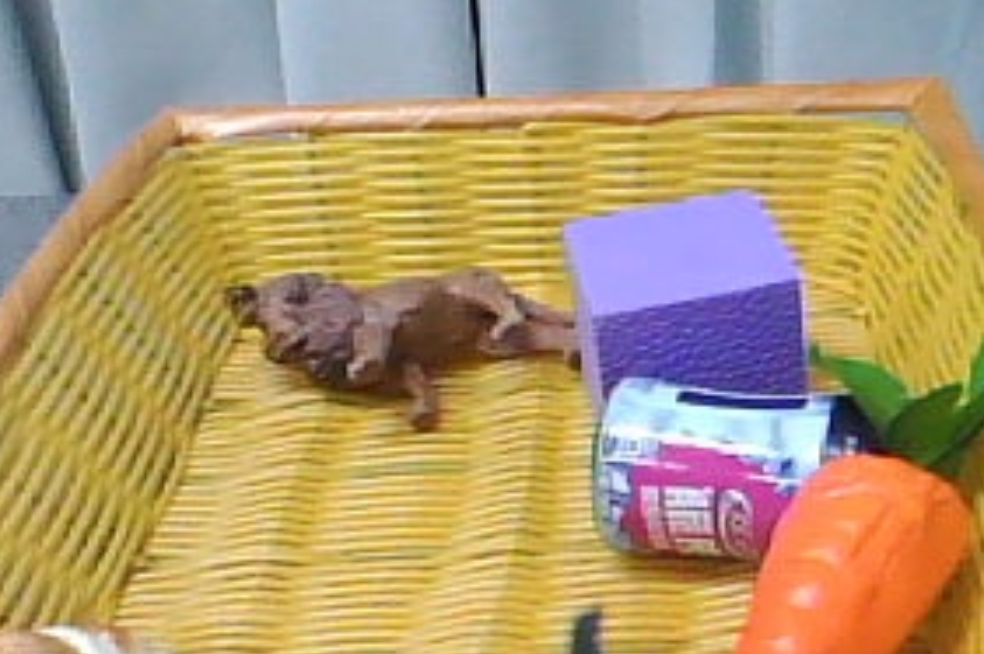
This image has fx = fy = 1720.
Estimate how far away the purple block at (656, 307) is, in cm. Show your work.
Real size ≈ 6.2 cm
Opposite edges: (579, 318), (801, 287)
Apparent size = √((801 - 579)² + (318 - 287)²) = 224 px
Distance from the camera = focal length · real size / apparent size = 1720 · 6.2 / 224 = 47.6 cm
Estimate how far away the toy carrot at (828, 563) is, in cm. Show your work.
Real size ≈ 3.8 cm
Opposite edges: (772, 543), (933, 602)
Apparent size = √((933 - 772)² + (602 - 543)²) = 171 px
Distance from the camera = focal length · real size / apparent size = 1720 · 3.8 / 171 = 38.2 cm
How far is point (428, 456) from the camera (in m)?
0.525
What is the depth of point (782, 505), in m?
0.434
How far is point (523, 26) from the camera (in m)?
0.732
